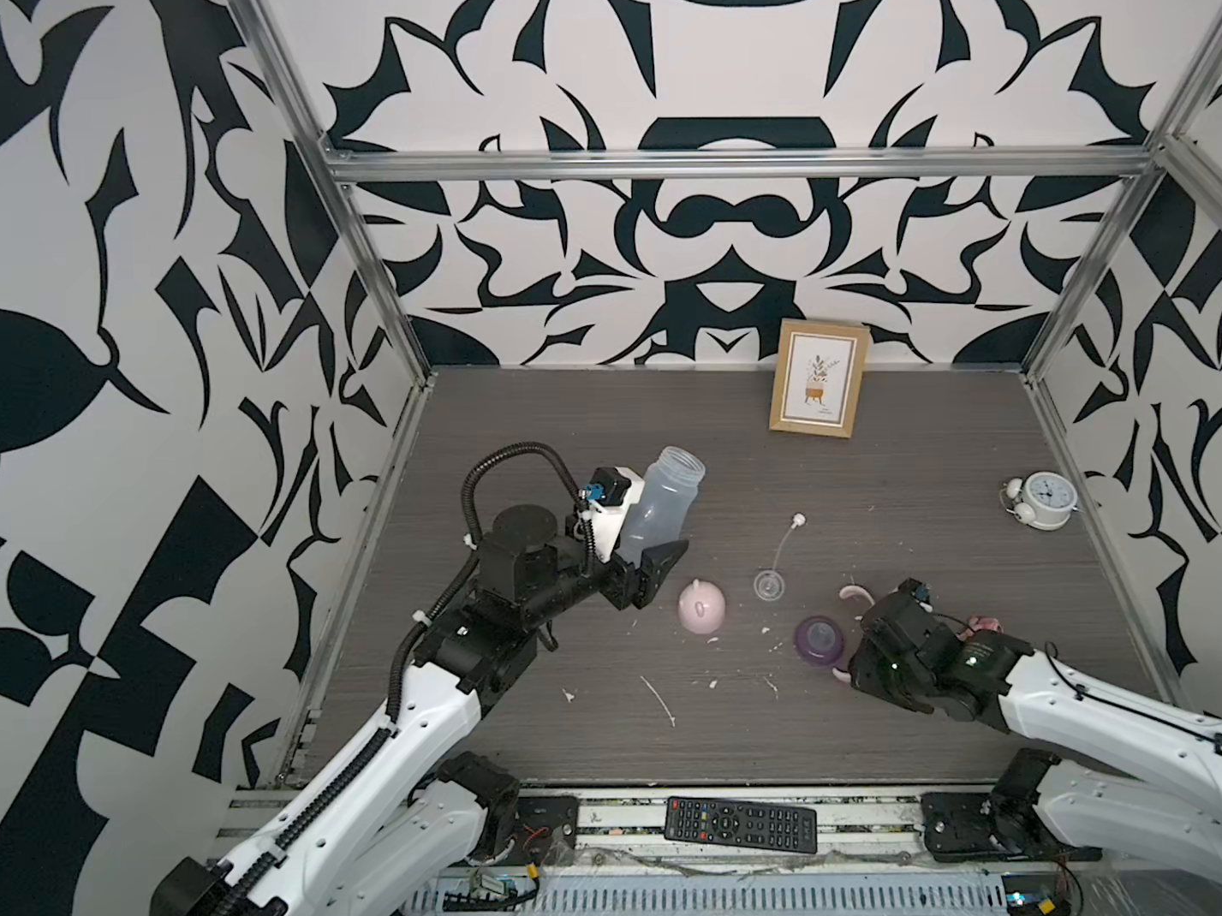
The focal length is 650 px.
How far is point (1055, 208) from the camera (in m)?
1.03
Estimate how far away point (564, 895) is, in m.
0.72
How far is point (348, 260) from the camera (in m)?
1.05
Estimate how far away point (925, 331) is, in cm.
121.7
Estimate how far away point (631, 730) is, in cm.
83.3
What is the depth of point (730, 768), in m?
0.81
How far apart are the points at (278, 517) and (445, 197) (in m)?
0.52
